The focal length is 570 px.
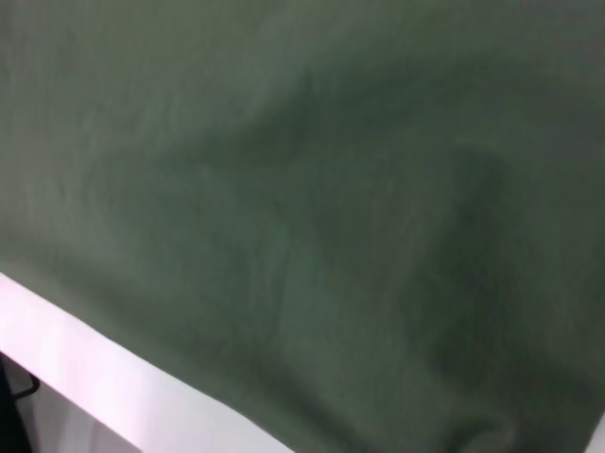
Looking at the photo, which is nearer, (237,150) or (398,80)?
(398,80)

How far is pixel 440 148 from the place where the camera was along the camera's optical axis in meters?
0.224

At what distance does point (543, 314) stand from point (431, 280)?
0.134ft

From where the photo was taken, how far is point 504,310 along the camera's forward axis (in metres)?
0.210

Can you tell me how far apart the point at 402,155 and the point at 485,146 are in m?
0.033

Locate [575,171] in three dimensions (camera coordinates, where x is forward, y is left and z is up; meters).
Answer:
(0.195, -0.090, 0.019)

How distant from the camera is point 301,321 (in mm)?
256

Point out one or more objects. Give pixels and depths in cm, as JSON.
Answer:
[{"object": "shirt", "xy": [303, 190], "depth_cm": 25.9}]

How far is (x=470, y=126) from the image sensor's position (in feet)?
0.713

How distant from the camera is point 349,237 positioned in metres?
0.244

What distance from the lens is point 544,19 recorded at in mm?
200

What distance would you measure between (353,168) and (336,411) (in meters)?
0.105

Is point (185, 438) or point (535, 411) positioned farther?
point (185, 438)

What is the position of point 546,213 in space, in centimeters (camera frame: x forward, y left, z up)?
(20.1, -8.3, 0.5)

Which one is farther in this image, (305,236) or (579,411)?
(305,236)

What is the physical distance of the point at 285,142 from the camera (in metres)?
0.264

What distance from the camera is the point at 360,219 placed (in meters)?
0.241

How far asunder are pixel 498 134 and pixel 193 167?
15.2 cm
